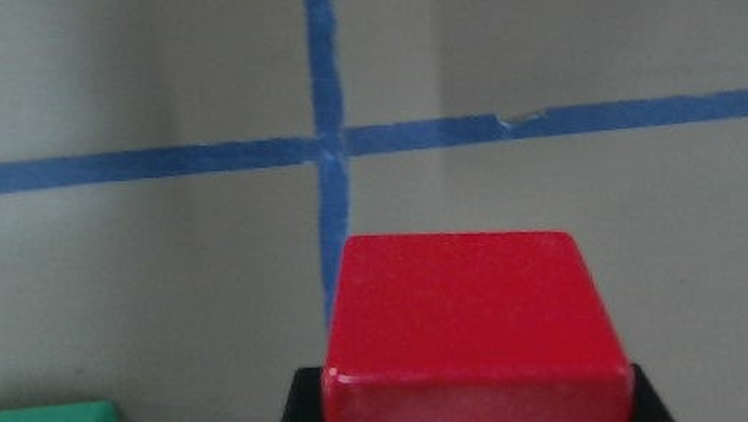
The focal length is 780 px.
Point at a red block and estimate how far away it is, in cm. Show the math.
Pixel: (479, 377)
Edges: (324, 381), (632, 381)
Span in pixels = 632 - 324 = 308 px
Real span ≈ 5.3 cm
Distance from the camera = focal length · real span / span in pixels = 780 · 5.3 / 308 = 13.4 cm
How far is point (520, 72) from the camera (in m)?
0.25
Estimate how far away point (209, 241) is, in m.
0.26
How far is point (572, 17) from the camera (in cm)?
25.1
